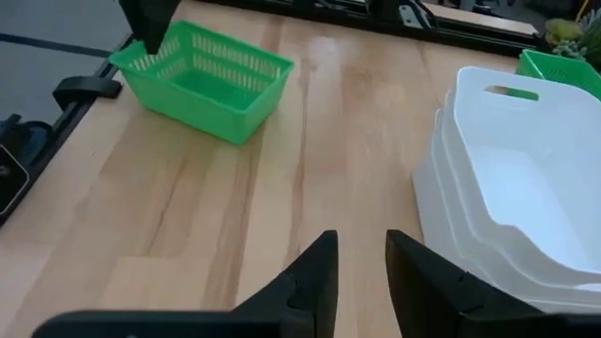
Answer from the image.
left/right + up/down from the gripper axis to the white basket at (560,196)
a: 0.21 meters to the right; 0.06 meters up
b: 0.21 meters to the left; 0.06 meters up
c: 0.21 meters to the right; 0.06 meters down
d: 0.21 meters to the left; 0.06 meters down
c

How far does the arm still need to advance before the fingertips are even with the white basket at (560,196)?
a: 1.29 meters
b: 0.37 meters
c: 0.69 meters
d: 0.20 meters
d

